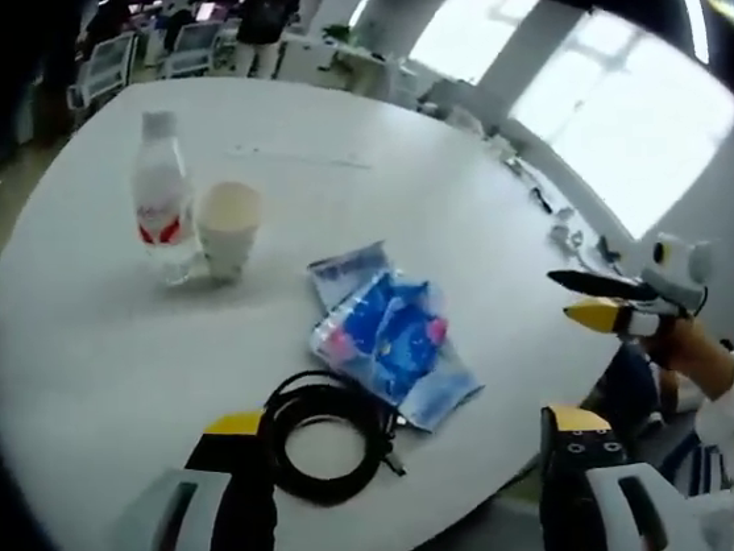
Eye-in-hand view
[request] What depth would a depth sensor at the camera report for the red label at pixel (x=170, y=233)? Report lengths in centimetres. Roughly is fine.
[reply] 20 centimeters
[request] What depth would a depth sensor at the camera report for the paper cup at pixel (x=228, y=228)? Report lengths in centimetres. Roughly is fine.
[reply] 22 centimeters
[request] What depth would a depth sensor at the camera report for the spot at pixel (x=434, y=100)? Report lengths in centimetres. Roughly is fine.
[reply] 220 centimeters
[request] What depth would a depth sensor at the camera report for the spot at pixel (x=181, y=313)? Report lengths in centimetres. Roughly is fine.
[reply] 23 centimeters
[request] What depth would a depth sensor at the camera report for the spot at pixel (x=338, y=472)? Report lengths in centimetres. Roughly is fine.
[reply] 19 centimeters
[request] What depth would a depth sensor at the camera report for the spot at pixel (x=229, y=207)? Report lengths in centimetres. Roughly is fine.
[reply] 24 centimeters
[request] What distance separates the spot at pixel (x=571, y=339) from the camera? Report lengths in centimetres. Roughly is fine.
[reply] 45 centimeters
[request] Is the spot at pixel (x=405, y=156) or the spot at pixel (x=467, y=500) the nearer one?
[reply] The spot at pixel (x=467, y=500)
